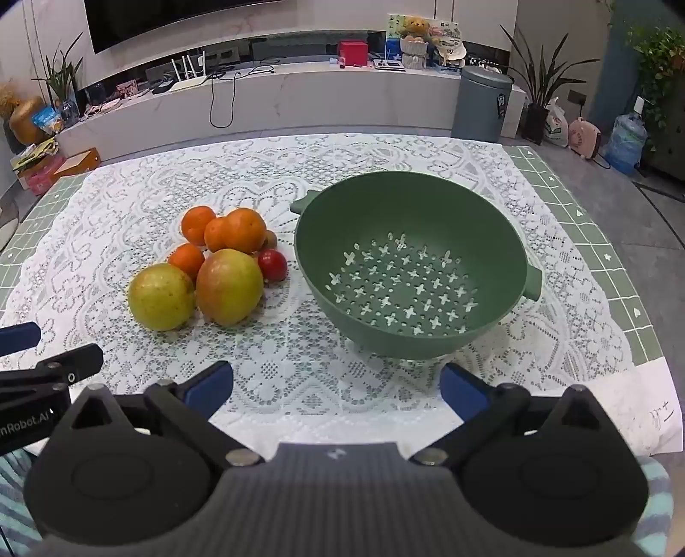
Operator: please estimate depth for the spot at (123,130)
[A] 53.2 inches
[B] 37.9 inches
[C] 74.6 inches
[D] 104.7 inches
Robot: A
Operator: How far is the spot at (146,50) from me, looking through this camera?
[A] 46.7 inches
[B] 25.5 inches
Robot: A
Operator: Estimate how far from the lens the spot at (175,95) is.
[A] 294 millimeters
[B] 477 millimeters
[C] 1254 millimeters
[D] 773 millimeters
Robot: C
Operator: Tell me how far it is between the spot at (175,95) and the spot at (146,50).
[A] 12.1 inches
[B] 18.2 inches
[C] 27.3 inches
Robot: B
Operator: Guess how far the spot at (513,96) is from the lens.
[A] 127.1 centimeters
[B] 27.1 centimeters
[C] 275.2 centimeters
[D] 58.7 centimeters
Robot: A
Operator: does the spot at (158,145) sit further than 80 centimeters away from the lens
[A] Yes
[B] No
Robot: A
